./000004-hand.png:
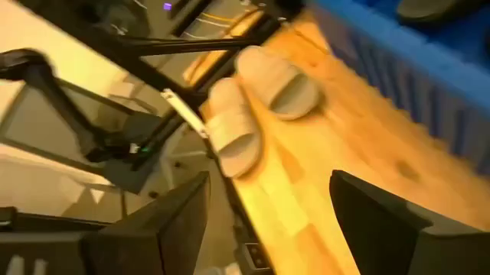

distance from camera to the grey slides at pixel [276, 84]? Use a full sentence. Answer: The distance between the lens and the grey slides at pixel [276, 84] is 0.475 m.
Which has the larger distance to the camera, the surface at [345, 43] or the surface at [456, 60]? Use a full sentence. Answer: From the camera's viewpoint, the farther of the surface at [345, 43] and the surface at [456, 60] is the surface at [345, 43].
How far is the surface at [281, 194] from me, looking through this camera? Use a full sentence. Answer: The distance from the camera to the surface at [281, 194] is 0.436 m.
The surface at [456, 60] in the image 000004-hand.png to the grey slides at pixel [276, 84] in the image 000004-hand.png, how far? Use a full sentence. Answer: Measured in 3D, the distance from the surface at [456, 60] in the image 000004-hand.png to the grey slides at pixel [276, 84] in the image 000004-hand.png is 0.320 m.
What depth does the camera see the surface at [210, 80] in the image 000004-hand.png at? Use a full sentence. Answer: The z-distance from the camera to the surface at [210, 80] in the image 000004-hand.png is 0.678 m.
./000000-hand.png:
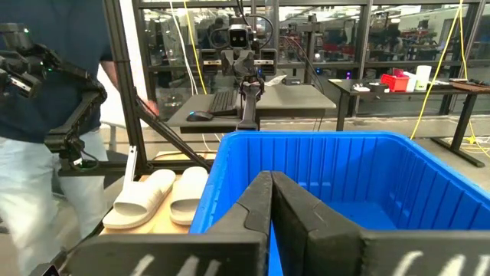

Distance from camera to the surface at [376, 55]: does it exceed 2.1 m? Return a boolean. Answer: true
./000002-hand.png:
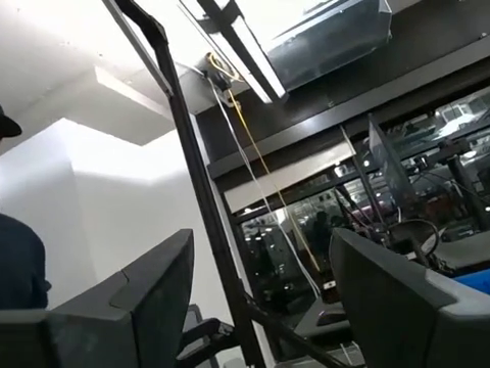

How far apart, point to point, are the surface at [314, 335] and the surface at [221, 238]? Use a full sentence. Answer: The distance from the surface at [314, 335] to the surface at [221, 238] is 0.484 m.
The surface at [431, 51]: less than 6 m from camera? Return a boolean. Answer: true
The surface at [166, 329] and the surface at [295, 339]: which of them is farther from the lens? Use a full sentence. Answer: Between the surface at [166, 329] and the surface at [295, 339], the greater distance from the camera belongs to the surface at [295, 339].
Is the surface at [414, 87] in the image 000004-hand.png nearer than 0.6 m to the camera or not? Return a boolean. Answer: true
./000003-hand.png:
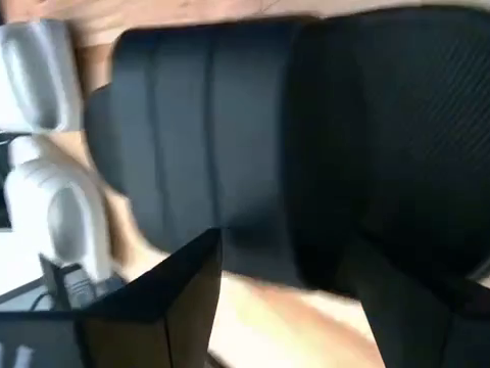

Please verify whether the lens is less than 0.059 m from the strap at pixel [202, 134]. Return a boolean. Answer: false
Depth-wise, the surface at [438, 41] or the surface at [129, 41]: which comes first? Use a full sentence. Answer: The surface at [438, 41] and the surface at [129, 41] differ in depth, and the closer of them is the surface at [438, 41].
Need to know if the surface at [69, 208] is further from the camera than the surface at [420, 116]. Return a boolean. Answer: true
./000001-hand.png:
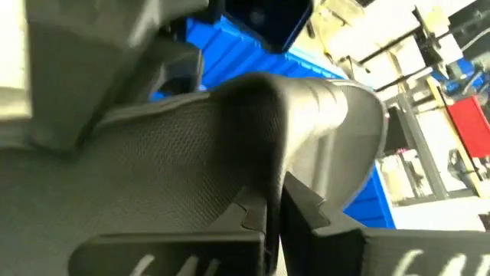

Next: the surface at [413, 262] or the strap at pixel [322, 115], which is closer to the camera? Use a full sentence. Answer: Out of the surface at [413, 262] and the strap at pixel [322, 115], closest to the camera is the surface at [413, 262].
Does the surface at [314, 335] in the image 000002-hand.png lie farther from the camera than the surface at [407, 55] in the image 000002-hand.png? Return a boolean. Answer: false
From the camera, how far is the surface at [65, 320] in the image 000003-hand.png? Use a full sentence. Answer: The surface at [65, 320] in the image 000003-hand.png is at a depth of 0.036 m.
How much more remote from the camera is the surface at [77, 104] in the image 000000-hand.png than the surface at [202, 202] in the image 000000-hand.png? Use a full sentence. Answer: The camera's distance to the surface at [77, 104] in the image 000000-hand.png is greater than its distance to the surface at [202, 202] in the image 000000-hand.png by 0.507 m.
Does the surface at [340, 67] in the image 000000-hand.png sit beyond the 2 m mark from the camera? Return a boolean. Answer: true
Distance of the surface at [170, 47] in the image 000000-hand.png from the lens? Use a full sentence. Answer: The surface at [170, 47] in the image 000000-hand.png appears at a camera distance of 3.758 m.
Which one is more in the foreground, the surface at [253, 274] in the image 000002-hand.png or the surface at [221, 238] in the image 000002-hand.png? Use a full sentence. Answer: Looking at the surface at [253, 274] in the image 000002-hand.png and the surface at [221, 238] in the image 000002-hand.png, what sits nearer the lens is the surface at [221, 238] in the image 000002-hand.png.
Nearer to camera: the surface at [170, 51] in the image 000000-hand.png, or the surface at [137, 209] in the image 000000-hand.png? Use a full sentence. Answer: Comparing how far the surface at [170, 51] in the image 000000-hand.png and the surface at [137, 209] in the image 000000-hand.png are from the camera, the nearer is the surface at [137, 209] in the image 000000-hand.png.
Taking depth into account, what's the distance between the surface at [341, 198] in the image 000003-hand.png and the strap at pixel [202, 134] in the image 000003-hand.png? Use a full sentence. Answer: The surface at [341, 198] in the image 000003-hand.png and the strap at pixel [202, 134] in the image 000003-hand.png sit about 0.047 m from each other.
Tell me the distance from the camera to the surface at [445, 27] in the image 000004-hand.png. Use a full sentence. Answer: The surface at [445, 27] in the image 000004-hand.png sits 0.378 m from the camera.
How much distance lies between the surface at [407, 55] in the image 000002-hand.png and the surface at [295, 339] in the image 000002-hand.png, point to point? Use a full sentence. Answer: The surface at [407, 55] in the image 000002-hand.png and the surface at [295, 339] in the image 000002-hand.png are 3.498 m apart.
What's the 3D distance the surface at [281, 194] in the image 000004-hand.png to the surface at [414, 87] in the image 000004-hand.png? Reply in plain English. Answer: Straight-line distance, the surface at [281, 194] in the image 000004-hand.png to the surface at [414, 87] in the image 000004-hand.png: 0.258 m.
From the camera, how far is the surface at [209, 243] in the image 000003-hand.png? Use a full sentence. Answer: The camera is separated from the surface at [209, 243] in the image 000003-hand.png by 0.093 m.
